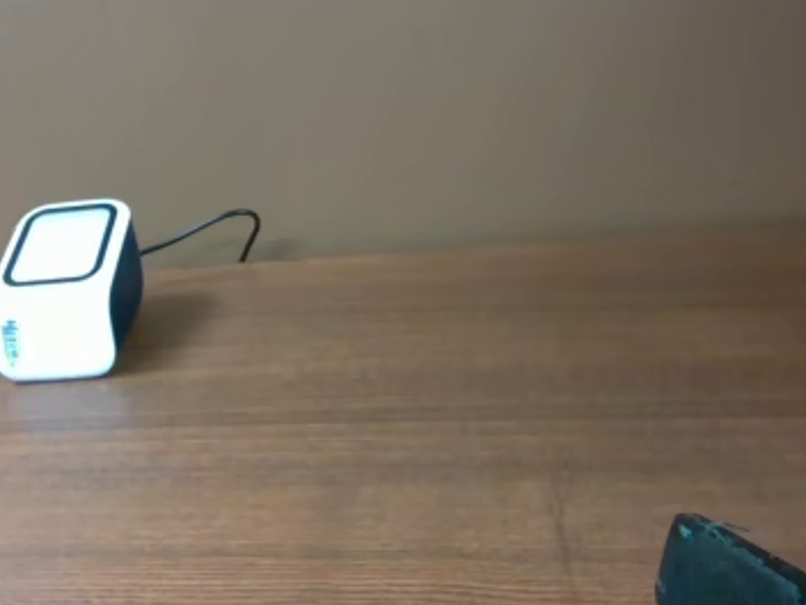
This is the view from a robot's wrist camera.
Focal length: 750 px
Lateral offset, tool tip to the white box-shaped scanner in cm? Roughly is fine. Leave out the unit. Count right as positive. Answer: -16
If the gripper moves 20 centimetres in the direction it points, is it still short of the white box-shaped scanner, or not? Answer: yes
